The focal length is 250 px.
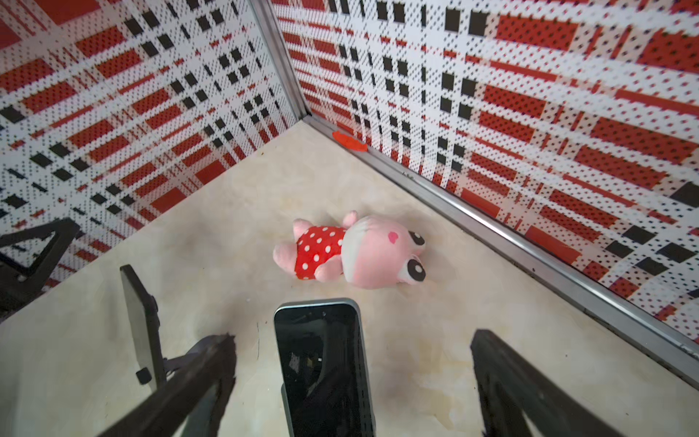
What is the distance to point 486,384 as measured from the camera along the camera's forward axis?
86 millimetres

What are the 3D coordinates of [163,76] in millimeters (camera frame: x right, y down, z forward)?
(-381, -256, 489)

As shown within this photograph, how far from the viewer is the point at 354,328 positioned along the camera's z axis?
0.192 meters

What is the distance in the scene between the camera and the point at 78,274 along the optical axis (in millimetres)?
494

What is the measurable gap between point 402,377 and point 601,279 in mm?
292

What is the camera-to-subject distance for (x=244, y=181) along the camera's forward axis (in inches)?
21.93

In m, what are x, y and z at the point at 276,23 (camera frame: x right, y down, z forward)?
(-0.172, -0.396, 0.546)

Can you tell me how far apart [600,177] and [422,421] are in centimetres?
31.5

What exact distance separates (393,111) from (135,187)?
0.587 metres

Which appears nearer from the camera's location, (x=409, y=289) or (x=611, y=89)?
(x=611, y=89)

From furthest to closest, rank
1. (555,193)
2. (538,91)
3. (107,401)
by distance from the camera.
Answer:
(107,401) → (555,193) → (538,91)

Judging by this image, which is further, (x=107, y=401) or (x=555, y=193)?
(x=107, y=401)

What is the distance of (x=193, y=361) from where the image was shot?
76mm

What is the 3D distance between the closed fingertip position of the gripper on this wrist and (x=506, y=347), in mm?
54

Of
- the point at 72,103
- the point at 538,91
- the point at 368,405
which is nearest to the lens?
the point at 368,405

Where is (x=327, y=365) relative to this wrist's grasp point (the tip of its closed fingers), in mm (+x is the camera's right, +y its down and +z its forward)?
(-21, 66, 105)

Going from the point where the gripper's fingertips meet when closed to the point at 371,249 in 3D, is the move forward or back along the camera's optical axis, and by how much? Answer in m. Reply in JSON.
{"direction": "forward", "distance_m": 0.209}

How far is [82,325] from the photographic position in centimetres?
42.3

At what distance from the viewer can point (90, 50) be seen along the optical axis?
1.350ft

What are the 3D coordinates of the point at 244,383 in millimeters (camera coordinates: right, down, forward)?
(-145, 210, 323)

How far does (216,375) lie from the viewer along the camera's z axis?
0.083m

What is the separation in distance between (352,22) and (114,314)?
60.9 centimetres

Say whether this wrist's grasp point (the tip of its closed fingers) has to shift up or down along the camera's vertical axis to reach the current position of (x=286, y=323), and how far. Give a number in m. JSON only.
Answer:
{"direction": "down", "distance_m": 0.034}

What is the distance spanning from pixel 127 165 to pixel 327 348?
599 mm

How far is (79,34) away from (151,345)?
49.1cm

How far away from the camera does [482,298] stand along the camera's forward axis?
1.069ft
